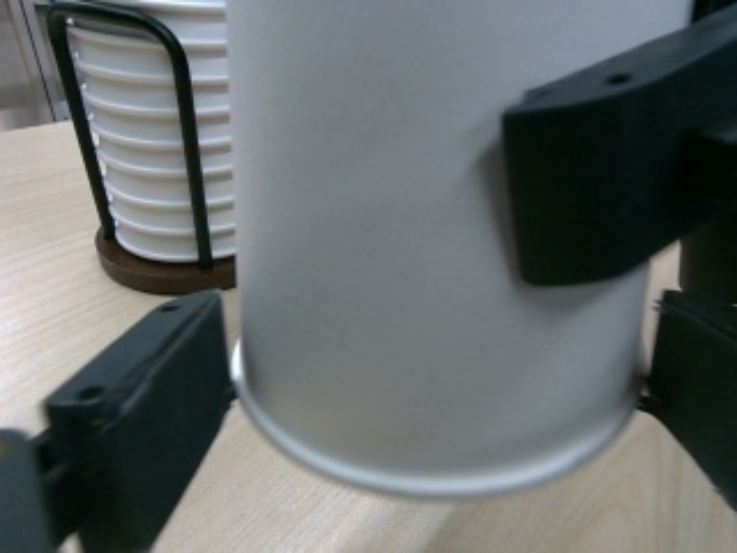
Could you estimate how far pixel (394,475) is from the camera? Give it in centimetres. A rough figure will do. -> 8 cm.
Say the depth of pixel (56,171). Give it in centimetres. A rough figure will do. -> 38 cm.
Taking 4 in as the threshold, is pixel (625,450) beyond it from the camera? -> Yes.
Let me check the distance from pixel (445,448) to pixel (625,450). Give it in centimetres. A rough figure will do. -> 15 cm.
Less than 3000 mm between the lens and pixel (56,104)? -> Yes.
